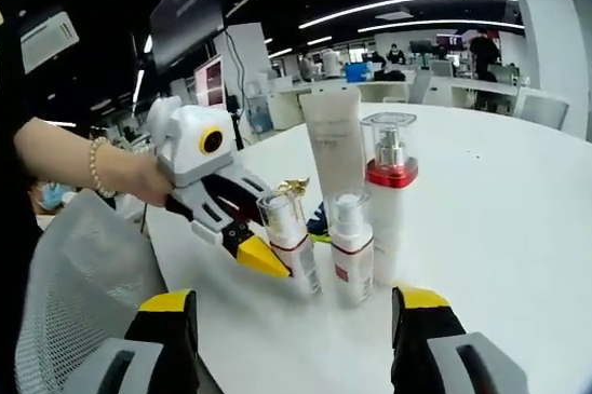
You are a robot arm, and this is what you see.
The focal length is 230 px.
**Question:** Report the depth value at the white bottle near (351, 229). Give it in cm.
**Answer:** 15.7

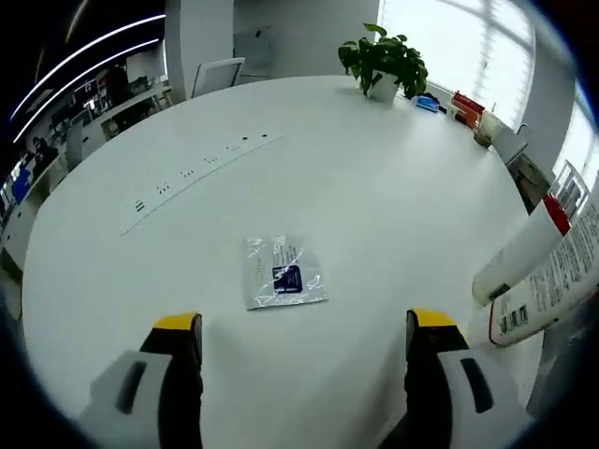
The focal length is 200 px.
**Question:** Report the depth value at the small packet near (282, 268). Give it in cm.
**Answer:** 15.8

